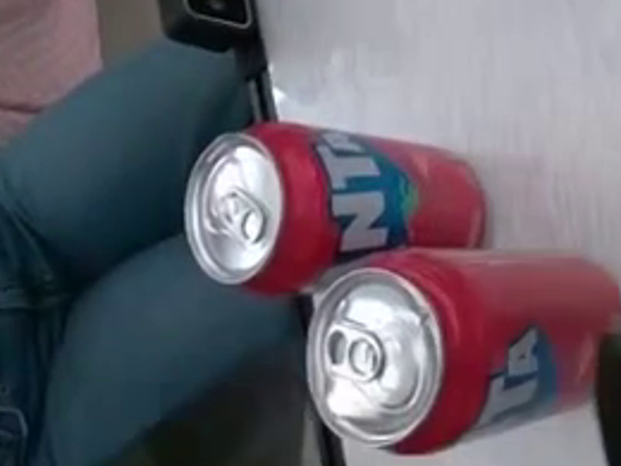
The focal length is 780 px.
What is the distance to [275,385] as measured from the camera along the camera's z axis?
87 millimetres

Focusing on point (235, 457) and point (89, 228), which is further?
point (89, 228)

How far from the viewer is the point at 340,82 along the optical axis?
420mm

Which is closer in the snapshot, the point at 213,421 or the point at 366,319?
the point at 213,421

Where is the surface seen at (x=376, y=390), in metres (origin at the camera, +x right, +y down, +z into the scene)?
(0.020, 0.047, 0.231)

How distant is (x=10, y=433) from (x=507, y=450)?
510 mm

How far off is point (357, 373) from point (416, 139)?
174mm

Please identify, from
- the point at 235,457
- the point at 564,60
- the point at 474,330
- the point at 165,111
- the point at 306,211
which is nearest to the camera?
the point at 235,457

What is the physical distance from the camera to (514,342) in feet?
0.752

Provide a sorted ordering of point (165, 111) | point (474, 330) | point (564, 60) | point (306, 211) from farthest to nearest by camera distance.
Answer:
point (165, 111) > point (564, 60) > point (306, 211) > point (474, 330)

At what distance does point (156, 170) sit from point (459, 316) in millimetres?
484

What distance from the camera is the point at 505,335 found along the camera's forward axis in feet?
0.743

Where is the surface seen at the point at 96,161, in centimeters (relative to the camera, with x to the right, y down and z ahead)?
(-17.6, -6.0, 67.6)

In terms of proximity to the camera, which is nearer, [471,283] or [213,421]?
[213,421]

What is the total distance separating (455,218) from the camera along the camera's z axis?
0.323 m

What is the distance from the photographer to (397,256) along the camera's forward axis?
0.773ft

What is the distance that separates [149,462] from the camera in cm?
6.9

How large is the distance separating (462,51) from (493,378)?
18.9 cm

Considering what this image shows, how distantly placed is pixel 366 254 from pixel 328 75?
6.59 inches

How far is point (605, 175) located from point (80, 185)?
1.606ft

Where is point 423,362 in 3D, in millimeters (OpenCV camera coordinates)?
(33, 37, 220)

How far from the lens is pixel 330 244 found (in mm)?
272

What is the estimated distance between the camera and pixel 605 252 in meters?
0.307
